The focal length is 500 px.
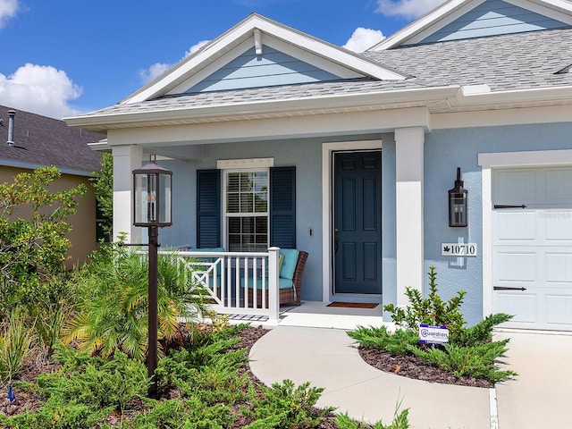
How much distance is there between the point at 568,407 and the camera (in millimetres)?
3850

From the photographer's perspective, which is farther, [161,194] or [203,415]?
[161,194]

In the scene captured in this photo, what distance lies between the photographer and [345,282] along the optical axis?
8547 mm

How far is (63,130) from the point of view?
15609 mm

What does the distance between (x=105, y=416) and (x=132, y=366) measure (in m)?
0.72

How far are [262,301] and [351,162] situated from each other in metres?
2.91

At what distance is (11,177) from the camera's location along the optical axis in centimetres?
1160

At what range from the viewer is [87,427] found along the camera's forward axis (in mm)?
3461

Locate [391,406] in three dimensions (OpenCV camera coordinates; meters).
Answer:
(0.81, 1.47, 3.86)

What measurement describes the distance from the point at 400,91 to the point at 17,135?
10.9 m

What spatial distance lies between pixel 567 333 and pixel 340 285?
347 cm

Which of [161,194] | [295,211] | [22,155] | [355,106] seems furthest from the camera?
[22,155]

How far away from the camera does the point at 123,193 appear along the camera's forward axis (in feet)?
24.8

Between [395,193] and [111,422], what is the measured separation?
4316 mm

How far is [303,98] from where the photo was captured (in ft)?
20.6

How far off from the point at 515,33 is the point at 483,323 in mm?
6023

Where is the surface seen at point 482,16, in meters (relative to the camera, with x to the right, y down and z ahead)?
(3.56, -3.60, 9.15)

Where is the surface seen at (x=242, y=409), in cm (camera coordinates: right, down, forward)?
(-30, 137, 353)

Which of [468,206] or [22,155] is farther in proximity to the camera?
[22,155]

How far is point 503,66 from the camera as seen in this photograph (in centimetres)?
717

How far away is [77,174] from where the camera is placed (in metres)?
13.3

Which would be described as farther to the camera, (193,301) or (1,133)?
(1,133)

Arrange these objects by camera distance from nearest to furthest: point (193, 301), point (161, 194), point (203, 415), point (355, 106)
point (203, 415) → point (161, 194) → point (193, 301) → point (355, 106)
